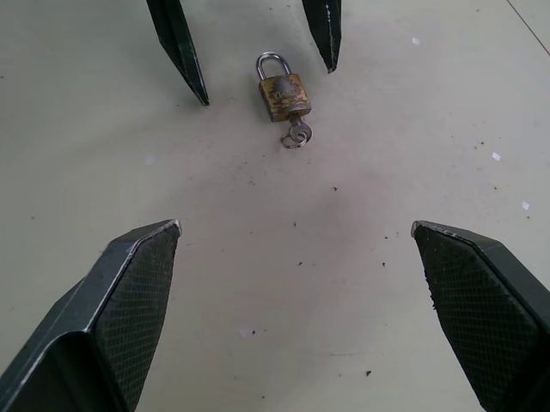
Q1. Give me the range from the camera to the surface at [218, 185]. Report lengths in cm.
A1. 17.6

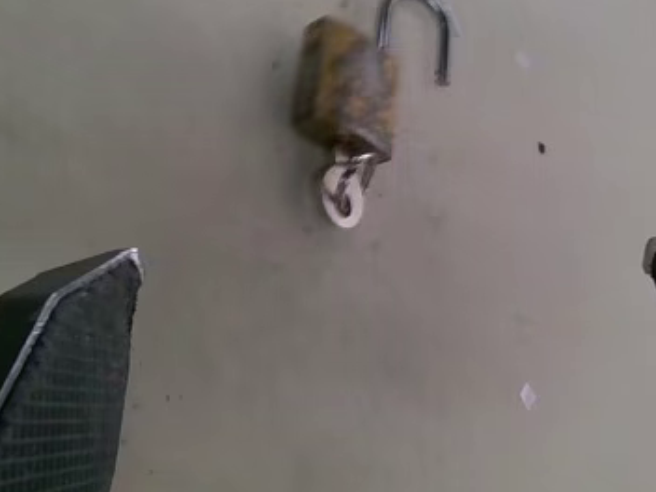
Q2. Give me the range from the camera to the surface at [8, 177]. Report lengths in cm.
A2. 11.3

